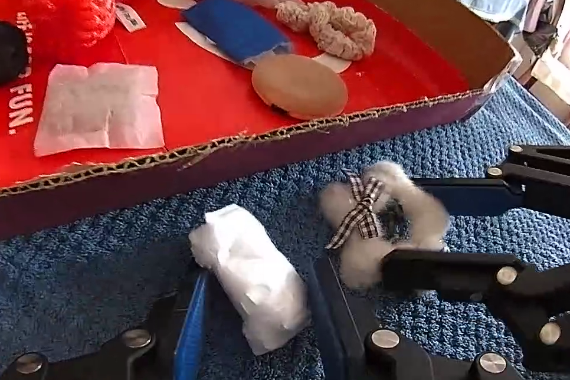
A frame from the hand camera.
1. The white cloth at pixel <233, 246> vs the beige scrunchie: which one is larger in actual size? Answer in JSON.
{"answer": "beige scrunchie"}
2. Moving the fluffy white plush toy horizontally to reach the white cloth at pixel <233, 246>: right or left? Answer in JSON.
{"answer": "left"}
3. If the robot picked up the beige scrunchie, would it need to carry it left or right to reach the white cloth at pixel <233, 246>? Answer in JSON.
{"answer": "left"}
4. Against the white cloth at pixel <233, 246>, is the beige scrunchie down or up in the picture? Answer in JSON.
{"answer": "up"}
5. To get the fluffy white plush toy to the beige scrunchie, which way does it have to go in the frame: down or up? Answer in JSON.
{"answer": "up"}
